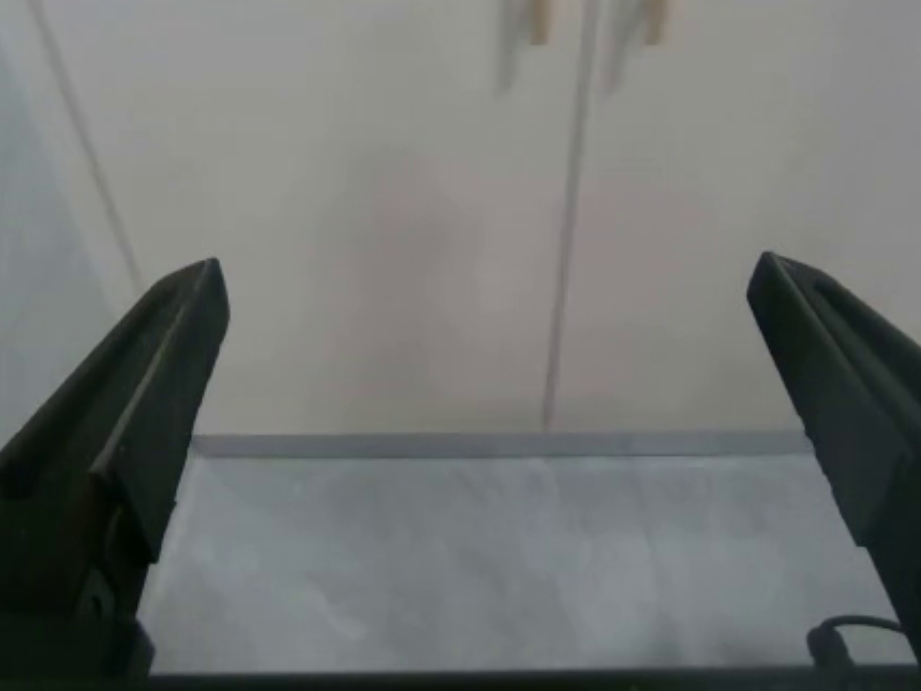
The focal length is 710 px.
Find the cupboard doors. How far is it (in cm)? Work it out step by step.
Pixel: (379, 173)
Edge pixels: (106, 173), (567, 173)
Apparent span = 567 - 106 = 461 px
Physical span ≈ 38.0 cm
Depth = focal length × physical span / apparent span = 710 × 38.0 / 461 = 58.5 cm
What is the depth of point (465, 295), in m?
0.671
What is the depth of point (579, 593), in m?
0.775
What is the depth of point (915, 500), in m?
0.091
